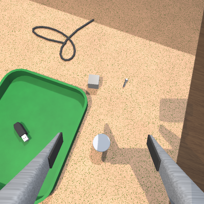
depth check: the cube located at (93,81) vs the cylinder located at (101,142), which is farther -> the cube
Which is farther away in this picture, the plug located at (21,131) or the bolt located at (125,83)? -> the bolt
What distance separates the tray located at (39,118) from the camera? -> 294mm
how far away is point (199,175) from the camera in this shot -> 918mm
